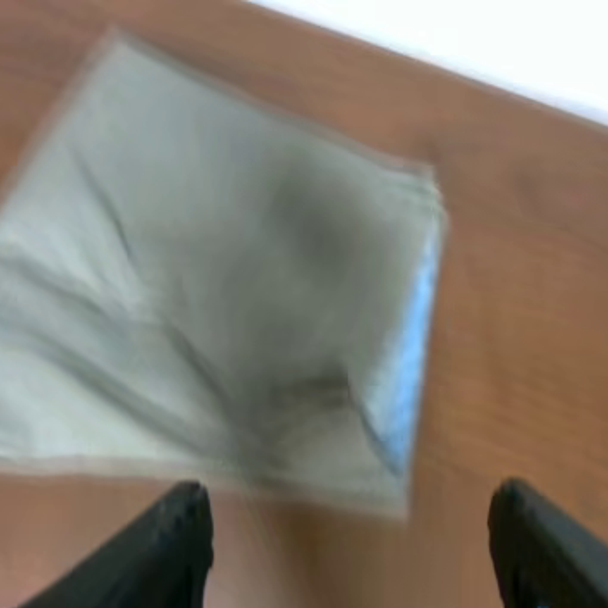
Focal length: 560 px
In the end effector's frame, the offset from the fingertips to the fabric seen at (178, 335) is 10.6 centimeters to the left, 9.1 centimeters down and 22.9 centimeters forward.
